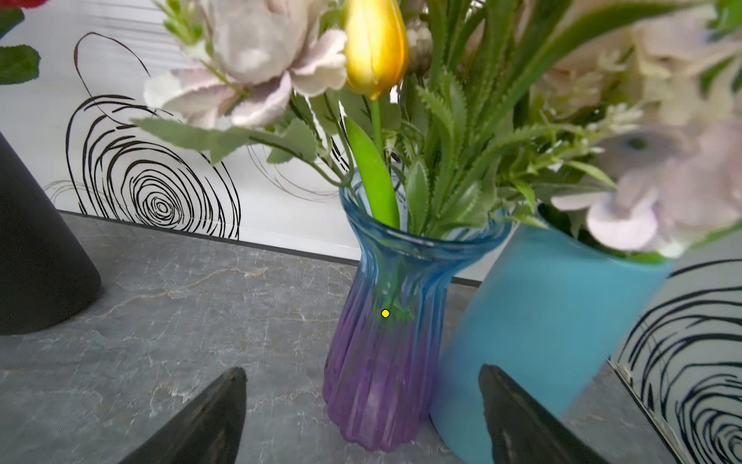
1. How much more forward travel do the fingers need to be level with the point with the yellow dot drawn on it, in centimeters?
7.7 cm.
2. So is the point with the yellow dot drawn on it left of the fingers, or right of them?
Right.
